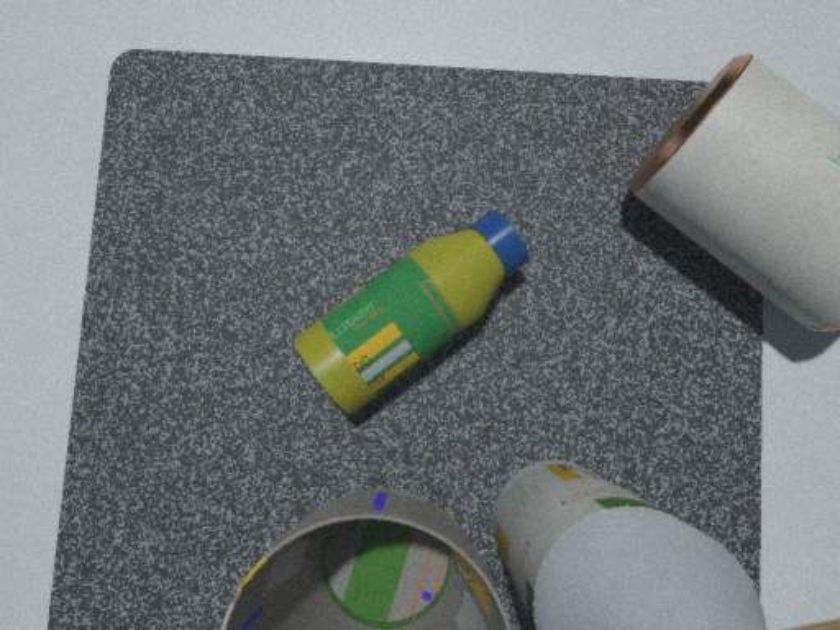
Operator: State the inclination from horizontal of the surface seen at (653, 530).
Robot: ~66 deg
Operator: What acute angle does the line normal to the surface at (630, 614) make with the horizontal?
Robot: ~24 deg
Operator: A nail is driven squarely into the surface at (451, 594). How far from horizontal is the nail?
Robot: ~14 deg
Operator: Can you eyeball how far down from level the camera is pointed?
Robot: ~84 deg
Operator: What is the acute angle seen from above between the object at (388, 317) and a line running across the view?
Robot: ~37 deg
